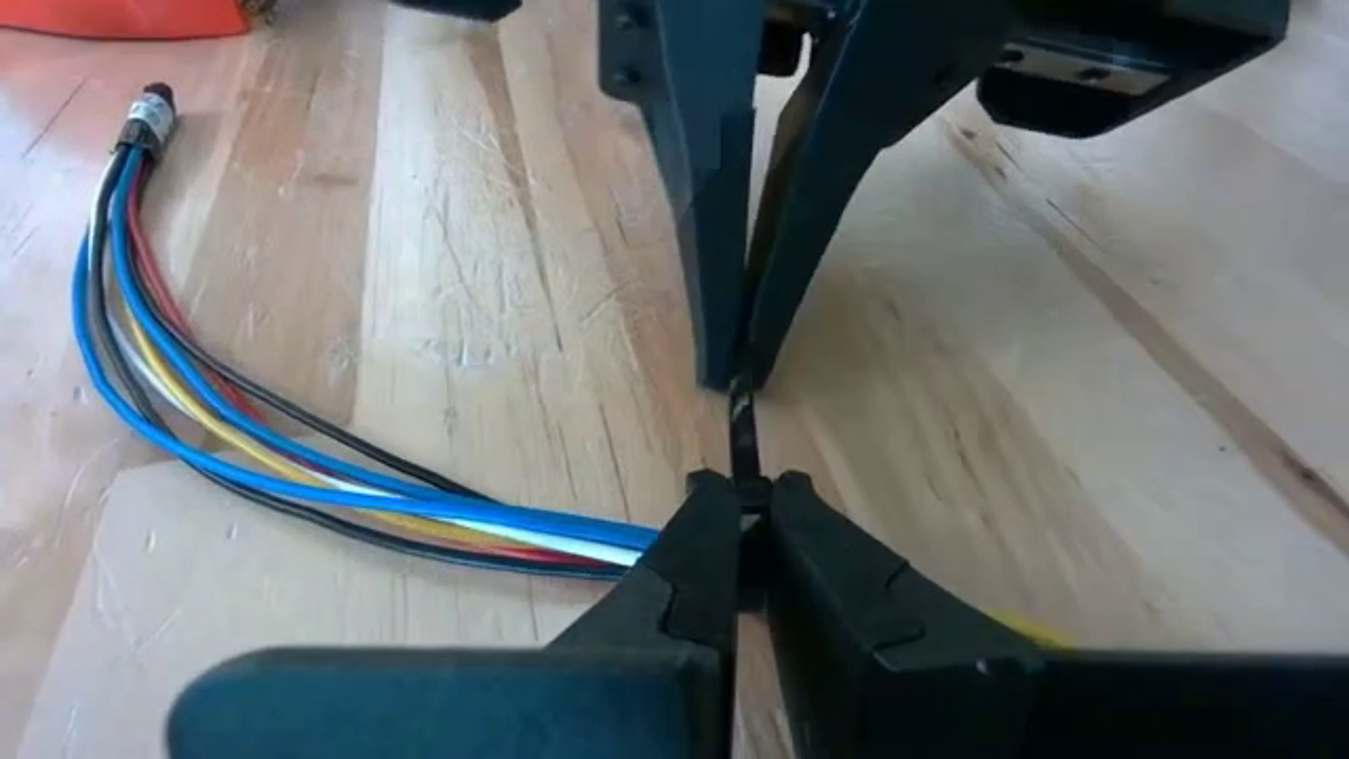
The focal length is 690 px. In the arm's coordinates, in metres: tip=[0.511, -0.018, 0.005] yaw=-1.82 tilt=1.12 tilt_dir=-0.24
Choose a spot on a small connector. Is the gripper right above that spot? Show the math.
Small connector: pixel (152, 117)
Going straight down, the gripper lands at: (740, 544)
Error right in the picture: about -0.174 m
Error up in the picture: about 0.143 m
Picture right, in the arm's axes = (cos(yaw), sin(yaw)) = (cos(-1.82), sin(-1.82)) = (-0.247, -0.969)
Picture up, in the arm's axes = (-sin(yaw), cos(yaw)) = (0.969, -0.247)
Move = error right * picture right + error up * picture up = -0.174 * (-0.247, -0.969) + 0.143 * (0.969, -0.247) = (0.182, 0.133) m
New position = tip + move = (0.511, -0.018) + (0.182, 0.133) = (0.693, 0.115) m
Length of the move = sqrt(0.182^2 + 0.133^2) = 0.225 m
Lined up (within 0.02 m)? 0.225 >= 0.02, so no
